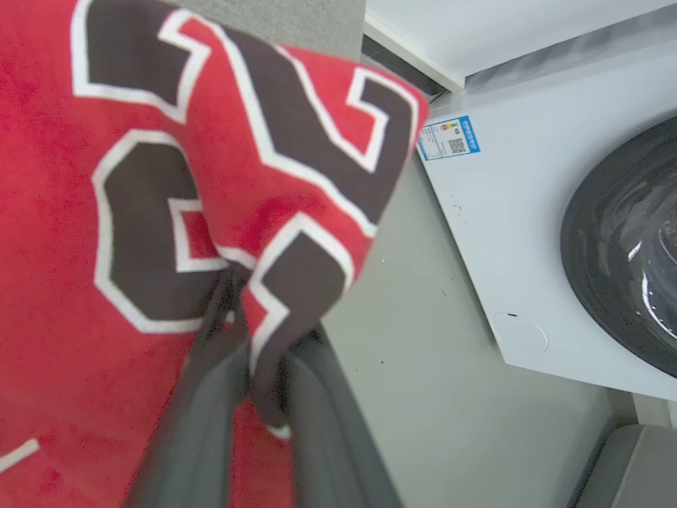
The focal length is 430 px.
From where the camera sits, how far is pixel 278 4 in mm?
236

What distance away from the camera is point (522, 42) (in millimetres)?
805

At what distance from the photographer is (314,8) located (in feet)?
0.86

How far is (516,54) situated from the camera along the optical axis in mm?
834

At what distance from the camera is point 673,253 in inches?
28.52

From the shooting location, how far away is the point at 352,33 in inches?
11.62
